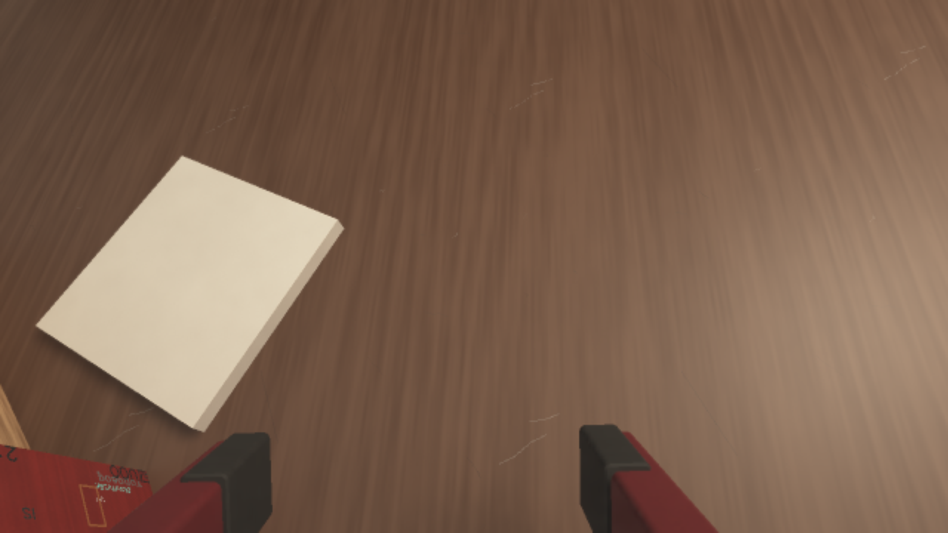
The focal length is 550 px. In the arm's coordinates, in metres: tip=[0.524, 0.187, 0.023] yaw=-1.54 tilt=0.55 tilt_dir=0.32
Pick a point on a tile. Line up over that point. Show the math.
Tile: at (191, 287)
Where the gripper would land: (466, 491)
Offset right in the image ≈ -0.118 m
Offset up in the image ≈ 0.087 m
Image right, in the arm's axes = (cos(yaw), sin(yaw)) = (cos(-1.54), sin(-1.54)) = (0.031, -1.000)
Image up, in the arm's axes = (-sin(yaw), cos(yaw)) = (1.000, 0.031)
Move = offset right × image right + offset up × image up = -0.118 × (0.031, -1.000) + 0.087 × (1.000, 0.031) = (0.083, 0.121) m
New position = tip + move = (0.524, 0.187) + (0.083, 0.121) = (0.607, 0.308) m
Distance to move = √(0.083² + 0.121²) = 0.147 m
Already lined up (within 0.02 m)? 0.147 ≥ 0.02, so no
